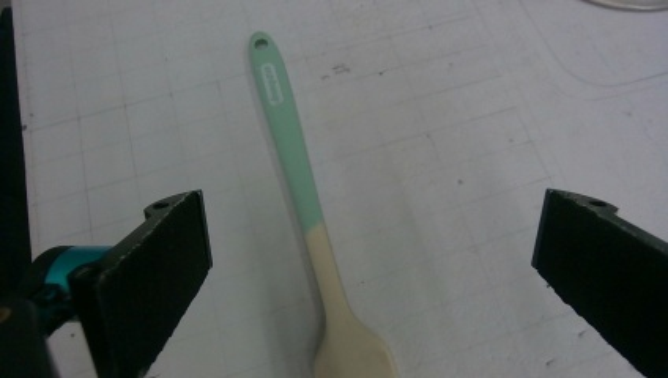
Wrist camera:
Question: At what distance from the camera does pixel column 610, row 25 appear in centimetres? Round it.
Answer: 19

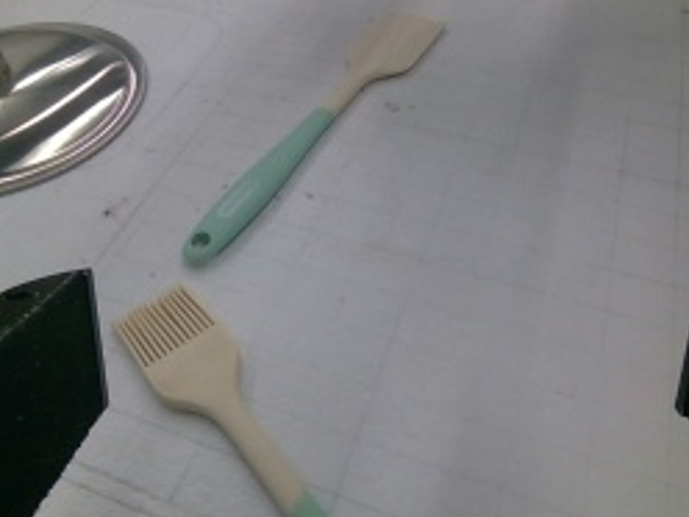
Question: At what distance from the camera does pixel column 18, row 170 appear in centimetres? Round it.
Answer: 27

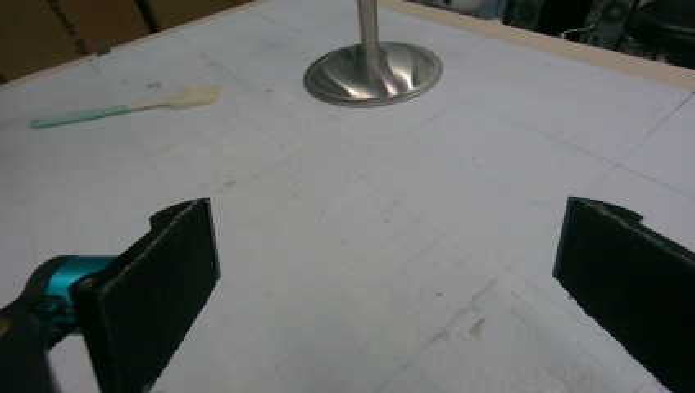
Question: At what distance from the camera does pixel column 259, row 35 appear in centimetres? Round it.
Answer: 50

